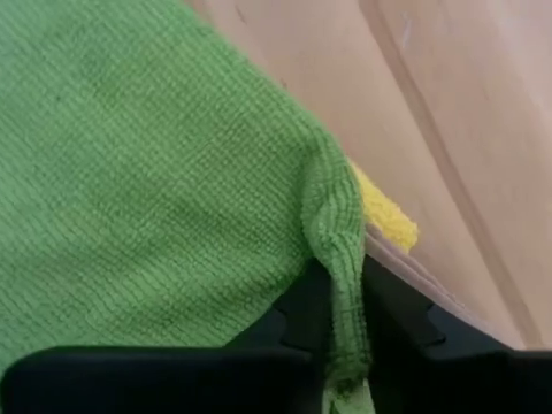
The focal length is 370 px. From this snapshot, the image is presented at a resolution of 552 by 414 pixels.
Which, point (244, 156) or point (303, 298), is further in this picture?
point (244, 156)

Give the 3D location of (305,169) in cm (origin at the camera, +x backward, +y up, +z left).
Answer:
(-11.2, 1.1, -0.9)

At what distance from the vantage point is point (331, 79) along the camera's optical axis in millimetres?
128

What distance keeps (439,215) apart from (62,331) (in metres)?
0.127

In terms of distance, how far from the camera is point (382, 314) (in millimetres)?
75

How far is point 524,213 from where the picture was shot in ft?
0.409

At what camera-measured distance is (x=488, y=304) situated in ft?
0.406

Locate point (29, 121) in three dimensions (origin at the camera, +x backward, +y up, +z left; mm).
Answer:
(-123, 27, 76)

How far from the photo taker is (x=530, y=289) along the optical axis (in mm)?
124

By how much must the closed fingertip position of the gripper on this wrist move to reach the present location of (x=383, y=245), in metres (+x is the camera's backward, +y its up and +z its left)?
(-0.007, 0.008, -0.013)

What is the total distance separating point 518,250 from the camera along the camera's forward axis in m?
0.124

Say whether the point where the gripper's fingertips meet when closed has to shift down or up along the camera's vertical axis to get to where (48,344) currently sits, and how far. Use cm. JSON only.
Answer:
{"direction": "down", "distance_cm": 2.2}

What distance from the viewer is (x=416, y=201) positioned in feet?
0.413

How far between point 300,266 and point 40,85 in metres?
0.099

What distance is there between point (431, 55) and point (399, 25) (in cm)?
1.6

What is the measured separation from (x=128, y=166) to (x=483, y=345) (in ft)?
0.348

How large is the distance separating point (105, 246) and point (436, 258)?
10.8 cm

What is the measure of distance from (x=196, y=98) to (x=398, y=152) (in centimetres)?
6.9

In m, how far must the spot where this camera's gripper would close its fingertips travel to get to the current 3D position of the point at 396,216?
0.027

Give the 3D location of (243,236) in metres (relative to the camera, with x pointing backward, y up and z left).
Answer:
(-0.115, -0.009, 0.010)

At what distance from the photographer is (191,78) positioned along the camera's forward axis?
11.8cm

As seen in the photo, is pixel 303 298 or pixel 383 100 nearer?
pixel 303 298

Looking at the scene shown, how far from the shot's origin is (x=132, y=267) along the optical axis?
11.9 cm

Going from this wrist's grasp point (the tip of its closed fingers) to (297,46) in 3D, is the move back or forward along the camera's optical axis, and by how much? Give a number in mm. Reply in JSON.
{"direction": "forward", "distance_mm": 21}
